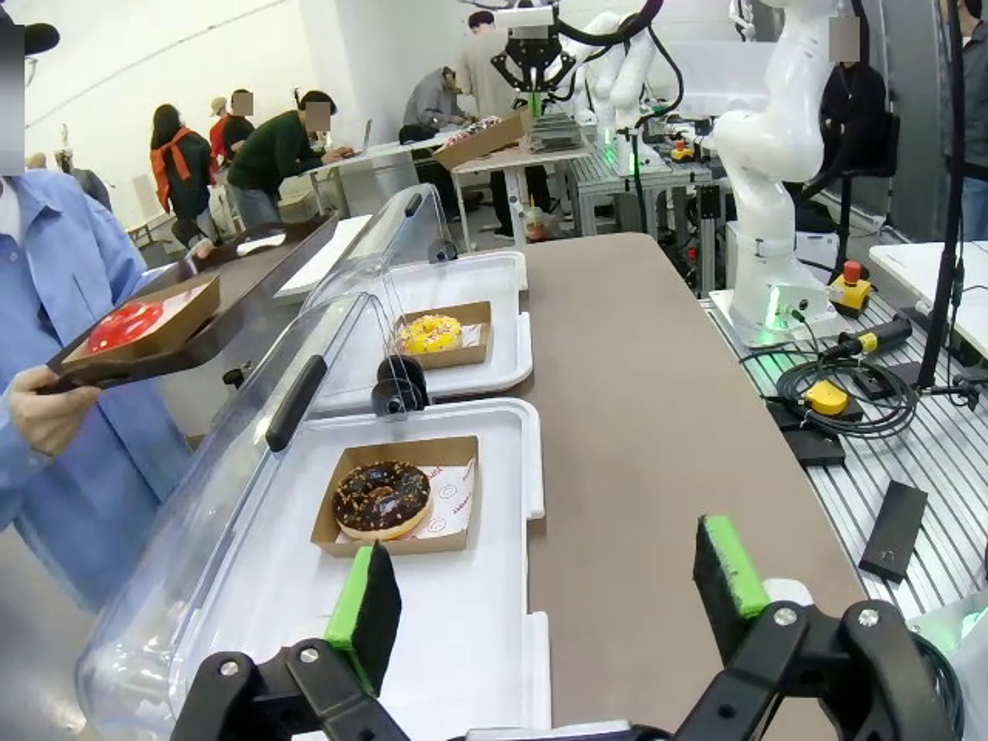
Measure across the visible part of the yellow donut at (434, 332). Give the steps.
True size ≈ 8.5 cm
Opposite edges: (399, 334), (460, 334)
Size in the image = 460 - 399 = 61 px
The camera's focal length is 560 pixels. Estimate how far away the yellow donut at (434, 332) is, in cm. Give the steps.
Depth = focal length × true size / size in the image = 560 × 8.5 / 61 = 78.0 cm
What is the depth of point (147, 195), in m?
4.007
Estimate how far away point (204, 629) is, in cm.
41.2
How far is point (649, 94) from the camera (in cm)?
261.5
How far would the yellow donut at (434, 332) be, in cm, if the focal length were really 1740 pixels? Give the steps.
Depth = focal length × true size / size in the image = 1740 × 8.5 / 61 = 242.5 cm
